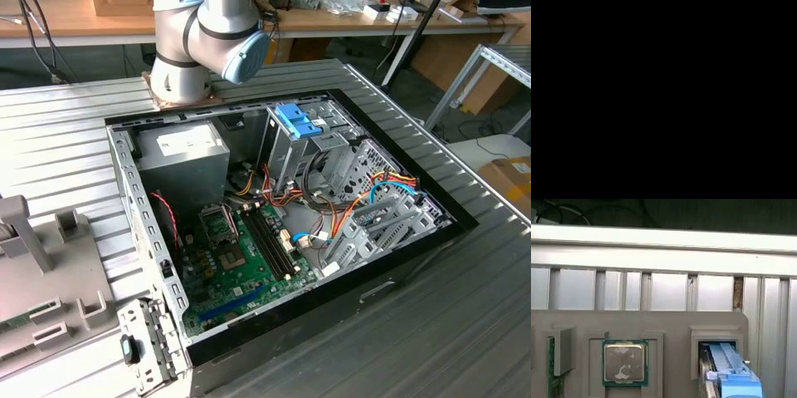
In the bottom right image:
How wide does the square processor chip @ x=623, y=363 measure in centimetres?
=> 3.4 centimetres.
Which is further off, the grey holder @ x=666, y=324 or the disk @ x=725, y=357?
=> The grey holder.
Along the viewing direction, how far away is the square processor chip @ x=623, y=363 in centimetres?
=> 26.9 centimetres.
